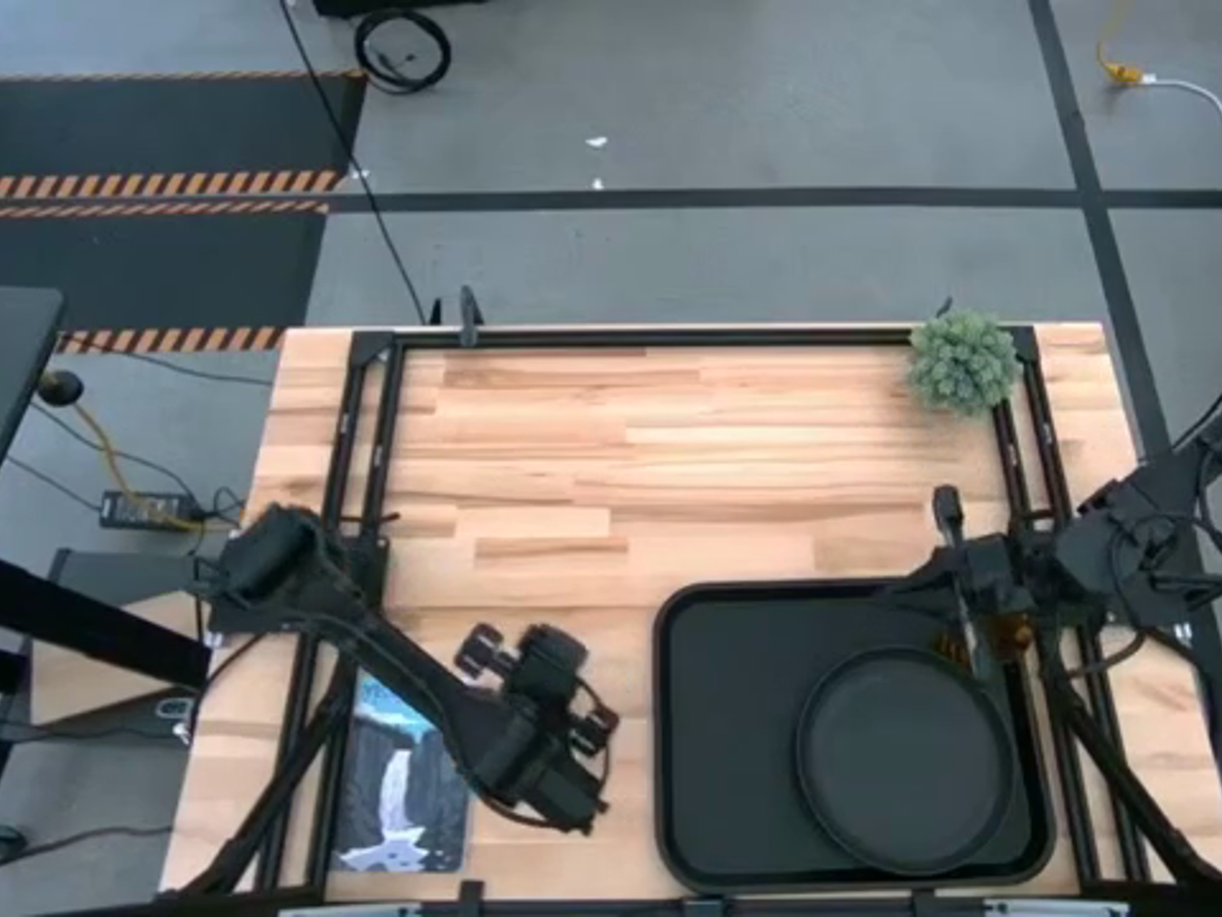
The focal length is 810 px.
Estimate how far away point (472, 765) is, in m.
0.655
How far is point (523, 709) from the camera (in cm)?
68.8
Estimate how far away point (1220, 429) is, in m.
0.735
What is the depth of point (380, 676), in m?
0.639
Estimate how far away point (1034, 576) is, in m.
0.712
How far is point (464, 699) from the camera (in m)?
0.663
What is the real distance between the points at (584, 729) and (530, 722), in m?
0.172
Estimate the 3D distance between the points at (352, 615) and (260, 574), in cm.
8.9
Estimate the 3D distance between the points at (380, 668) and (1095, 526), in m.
0.579
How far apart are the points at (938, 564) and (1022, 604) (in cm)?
8.8
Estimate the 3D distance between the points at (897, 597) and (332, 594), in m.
0.485
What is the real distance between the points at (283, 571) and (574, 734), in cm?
33.5
